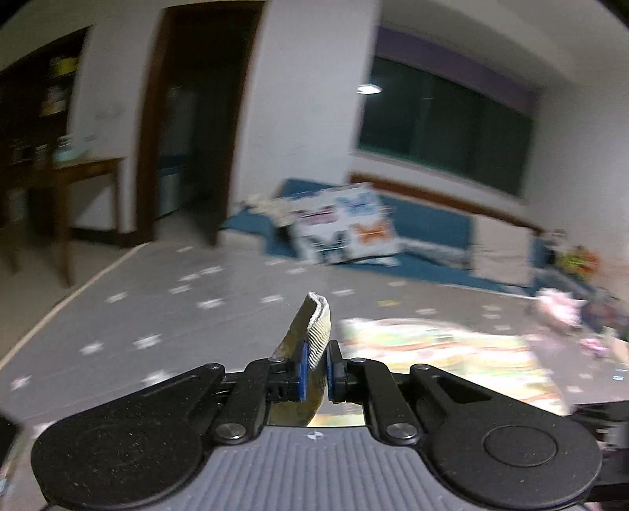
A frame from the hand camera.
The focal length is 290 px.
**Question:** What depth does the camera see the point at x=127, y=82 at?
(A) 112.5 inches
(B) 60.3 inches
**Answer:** B

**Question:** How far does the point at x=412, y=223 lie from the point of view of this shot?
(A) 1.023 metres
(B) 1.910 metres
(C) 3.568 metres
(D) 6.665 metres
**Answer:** B

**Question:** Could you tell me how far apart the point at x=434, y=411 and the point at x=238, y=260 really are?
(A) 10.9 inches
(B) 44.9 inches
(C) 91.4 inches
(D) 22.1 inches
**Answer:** D

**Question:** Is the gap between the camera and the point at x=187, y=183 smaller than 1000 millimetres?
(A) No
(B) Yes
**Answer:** A

